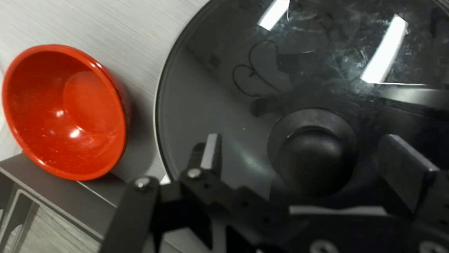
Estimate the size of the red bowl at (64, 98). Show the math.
Real span ≈ 15.9 cm
Edge pixels: (14, 60), (116, 162)
Span in pixels = √((116 - 14)² + (162 - 60)²) = 144 px
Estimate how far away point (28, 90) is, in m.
0.352
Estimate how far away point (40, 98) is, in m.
0.366
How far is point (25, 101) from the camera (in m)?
0.354
